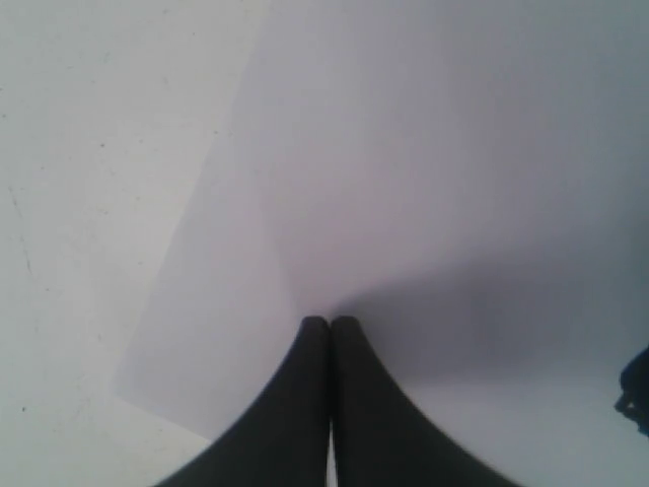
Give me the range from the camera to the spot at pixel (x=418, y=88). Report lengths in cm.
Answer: 11.4cm
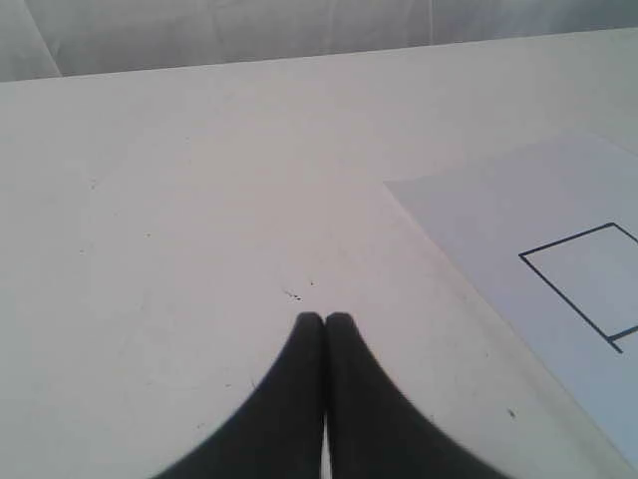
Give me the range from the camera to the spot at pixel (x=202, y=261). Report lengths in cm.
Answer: 37.3cm
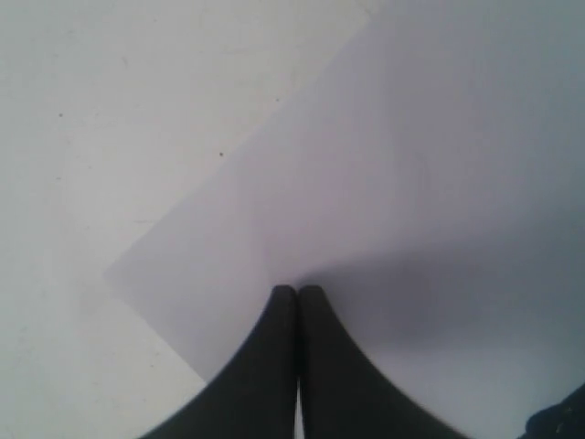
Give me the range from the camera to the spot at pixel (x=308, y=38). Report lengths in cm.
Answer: 11.4cm
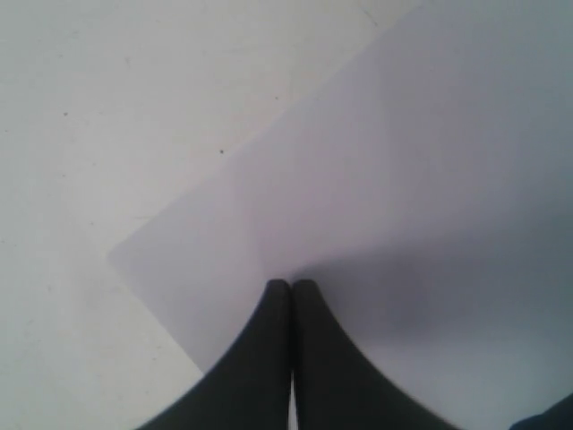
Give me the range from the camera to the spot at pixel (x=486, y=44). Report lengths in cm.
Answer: 11.5cm
